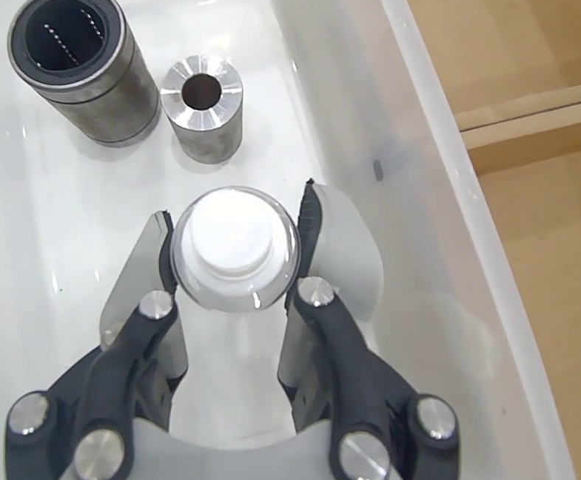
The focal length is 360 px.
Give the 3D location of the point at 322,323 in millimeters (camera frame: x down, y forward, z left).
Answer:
(19, 86, -7)

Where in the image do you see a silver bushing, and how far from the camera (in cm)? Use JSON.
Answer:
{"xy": [202, 107], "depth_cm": 16.4}

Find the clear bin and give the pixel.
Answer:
(400, 59)

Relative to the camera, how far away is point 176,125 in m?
0.15

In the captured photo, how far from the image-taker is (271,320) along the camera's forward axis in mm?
198

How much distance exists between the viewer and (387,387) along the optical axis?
0.08 metres

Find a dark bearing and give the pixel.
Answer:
(82, 59)

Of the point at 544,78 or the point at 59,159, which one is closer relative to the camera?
the point at 59,159

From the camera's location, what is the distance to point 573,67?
228 mm

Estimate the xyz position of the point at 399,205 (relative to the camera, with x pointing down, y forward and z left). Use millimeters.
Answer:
(-15, 150, -44)

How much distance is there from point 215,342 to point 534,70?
10.16 inches

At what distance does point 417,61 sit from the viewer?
11.5 cm

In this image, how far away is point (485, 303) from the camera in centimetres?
11.6

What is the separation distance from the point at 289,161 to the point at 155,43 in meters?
0.11

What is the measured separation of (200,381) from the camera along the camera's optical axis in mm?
191

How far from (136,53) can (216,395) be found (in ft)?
0.58

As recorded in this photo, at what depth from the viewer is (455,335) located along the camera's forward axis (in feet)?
0.45

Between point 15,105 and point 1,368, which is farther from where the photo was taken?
point 15,105

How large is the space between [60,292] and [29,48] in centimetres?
12.3

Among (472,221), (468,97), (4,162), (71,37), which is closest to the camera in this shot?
(472,221)
